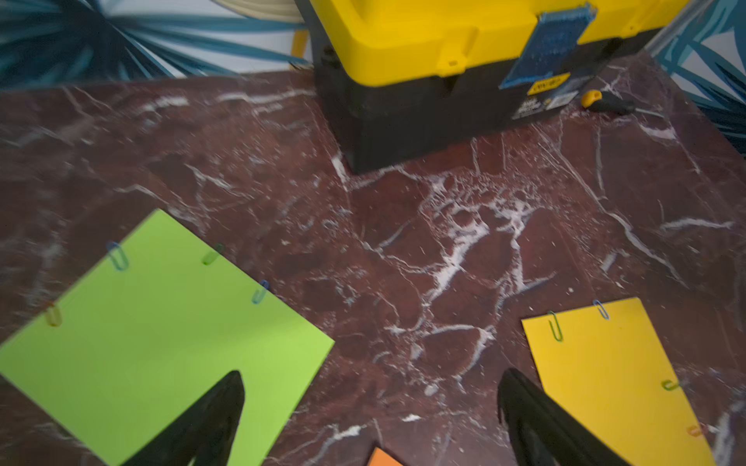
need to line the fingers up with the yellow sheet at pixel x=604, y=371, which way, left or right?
Going by the photo, right.
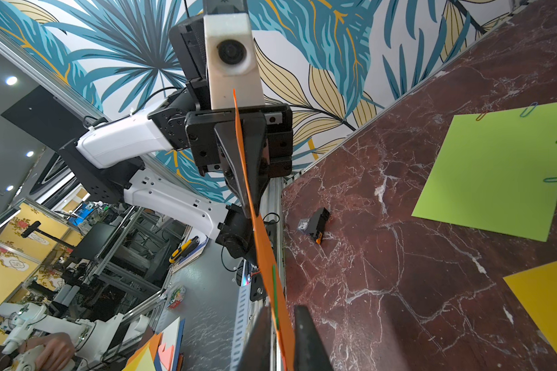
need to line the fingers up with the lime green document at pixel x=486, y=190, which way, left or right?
Going by the photo, right.
